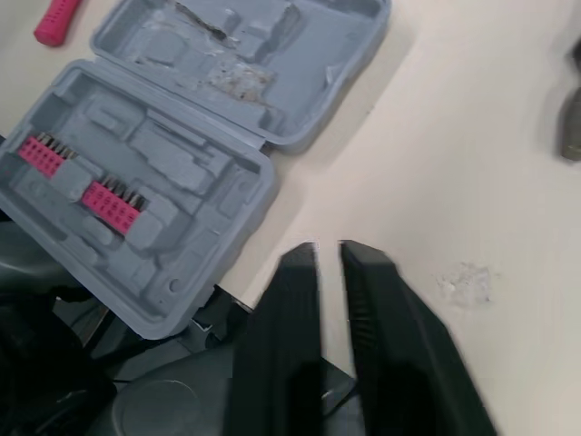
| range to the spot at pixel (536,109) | 20.0 centimeters. |
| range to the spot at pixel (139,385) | 26.6 centimeters. |
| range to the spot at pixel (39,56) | 31.3 centimeters. |
